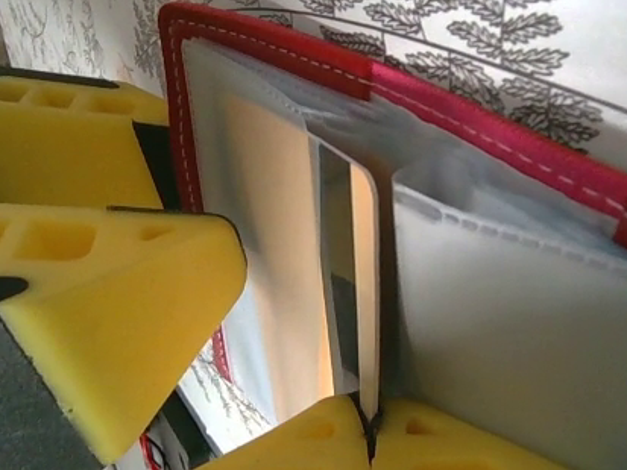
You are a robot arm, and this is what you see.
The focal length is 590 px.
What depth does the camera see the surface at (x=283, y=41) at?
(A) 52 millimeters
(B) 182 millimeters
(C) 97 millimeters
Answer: (C)
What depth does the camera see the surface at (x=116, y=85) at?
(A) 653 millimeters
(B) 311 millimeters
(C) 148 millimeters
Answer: (C)
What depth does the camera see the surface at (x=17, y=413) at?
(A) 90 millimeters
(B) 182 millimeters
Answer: (A)
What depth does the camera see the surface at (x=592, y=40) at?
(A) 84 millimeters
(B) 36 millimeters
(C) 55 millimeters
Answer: (C)
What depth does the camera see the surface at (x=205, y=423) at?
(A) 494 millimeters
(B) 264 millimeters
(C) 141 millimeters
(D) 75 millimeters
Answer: (B)
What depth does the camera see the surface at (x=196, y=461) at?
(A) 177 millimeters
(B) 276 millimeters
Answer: (B)
